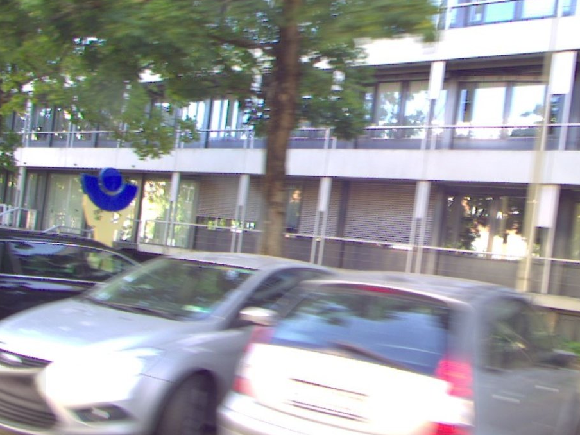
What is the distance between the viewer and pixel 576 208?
17.4 m

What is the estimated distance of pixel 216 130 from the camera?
27134 millimetres

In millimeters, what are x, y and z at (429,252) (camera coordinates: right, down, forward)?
(4482, 1047, 19919)

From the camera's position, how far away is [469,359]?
319 centimetres

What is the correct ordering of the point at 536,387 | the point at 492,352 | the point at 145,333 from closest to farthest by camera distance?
the point at 492,352, the point at 536,387, the point at 145,333

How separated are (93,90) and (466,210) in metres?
12.8

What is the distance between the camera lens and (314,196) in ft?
76.3

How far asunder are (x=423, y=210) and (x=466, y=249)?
298 cm

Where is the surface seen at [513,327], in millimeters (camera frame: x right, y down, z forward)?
(1407, 660, 3797)

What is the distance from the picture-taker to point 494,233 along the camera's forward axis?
60.8 feet

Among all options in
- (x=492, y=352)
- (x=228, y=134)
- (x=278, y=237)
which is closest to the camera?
(x=492, y=352)

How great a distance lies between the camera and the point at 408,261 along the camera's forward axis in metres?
19.0

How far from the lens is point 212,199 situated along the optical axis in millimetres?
26706

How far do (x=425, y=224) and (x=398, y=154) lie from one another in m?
2.36

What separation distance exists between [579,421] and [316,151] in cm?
1887

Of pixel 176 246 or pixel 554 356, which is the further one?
pixel 176 246

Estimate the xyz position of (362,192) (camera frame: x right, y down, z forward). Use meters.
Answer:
(2.53, -0.82, 21.90)

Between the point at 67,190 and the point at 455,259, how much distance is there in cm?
2208

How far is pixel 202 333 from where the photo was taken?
4.85 m

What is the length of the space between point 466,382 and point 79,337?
278 cm

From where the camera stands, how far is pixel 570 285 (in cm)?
1687

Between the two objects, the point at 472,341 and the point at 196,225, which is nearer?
the point at 472,341

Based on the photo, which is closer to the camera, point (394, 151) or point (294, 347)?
point (294, 347)
